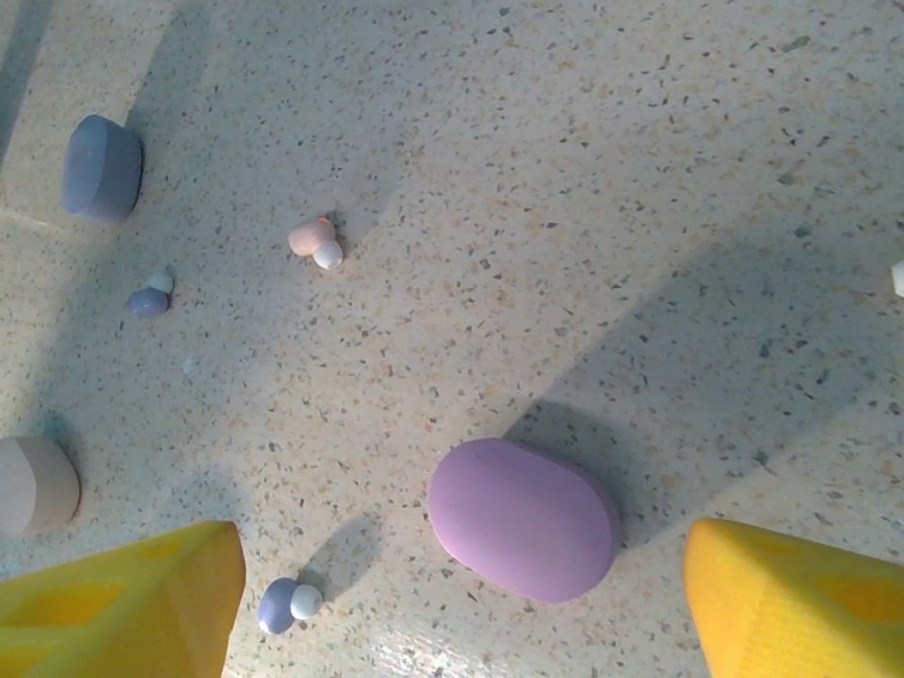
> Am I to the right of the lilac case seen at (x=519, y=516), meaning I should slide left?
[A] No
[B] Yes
A
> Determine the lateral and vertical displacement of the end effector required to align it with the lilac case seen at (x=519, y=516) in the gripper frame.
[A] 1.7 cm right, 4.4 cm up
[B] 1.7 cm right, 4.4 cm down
B
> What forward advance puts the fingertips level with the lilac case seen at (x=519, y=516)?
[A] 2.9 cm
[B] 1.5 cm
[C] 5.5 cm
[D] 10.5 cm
C
